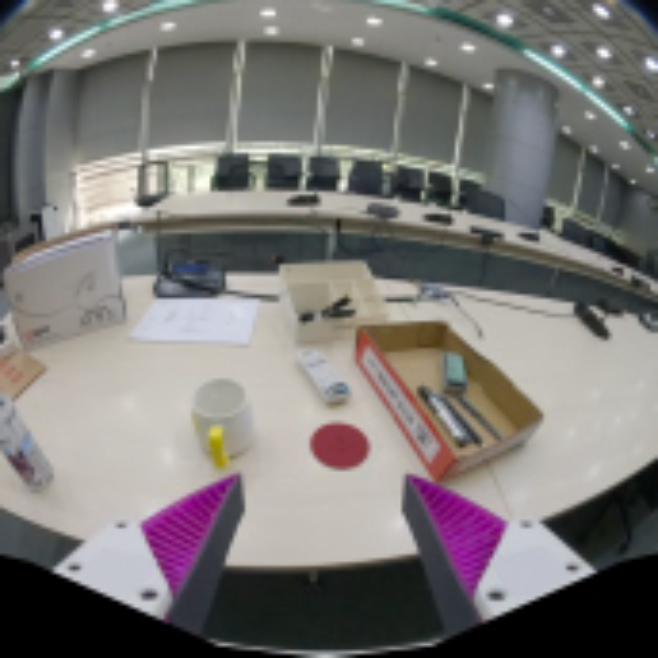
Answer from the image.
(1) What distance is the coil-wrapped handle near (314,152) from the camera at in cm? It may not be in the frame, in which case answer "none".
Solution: none
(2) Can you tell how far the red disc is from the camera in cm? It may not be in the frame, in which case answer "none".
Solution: 49.2 cm
